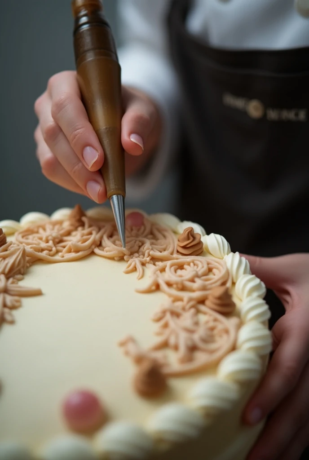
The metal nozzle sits 43 centimetres from the camera.
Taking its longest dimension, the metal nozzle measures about 3 centimetres.
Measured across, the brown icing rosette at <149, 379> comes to 2 centimetres.
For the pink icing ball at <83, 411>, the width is 2 centimetres.
